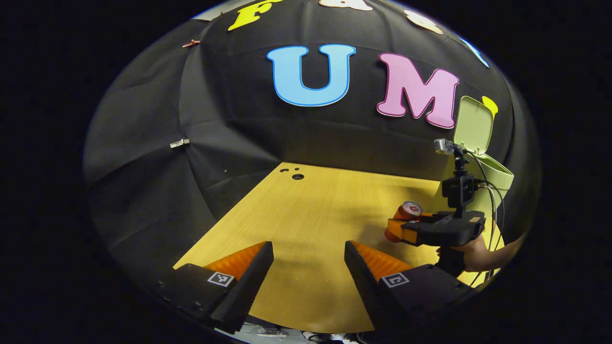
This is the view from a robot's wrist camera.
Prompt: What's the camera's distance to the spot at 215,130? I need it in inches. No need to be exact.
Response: ~25 in

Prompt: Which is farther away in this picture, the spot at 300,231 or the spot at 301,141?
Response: The spot at 301,141

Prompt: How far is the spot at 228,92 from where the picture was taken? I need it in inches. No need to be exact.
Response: ~21 in

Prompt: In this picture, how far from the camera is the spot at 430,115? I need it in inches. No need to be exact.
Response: ~16 in

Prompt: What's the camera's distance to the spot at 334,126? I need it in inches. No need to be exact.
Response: ~22 in

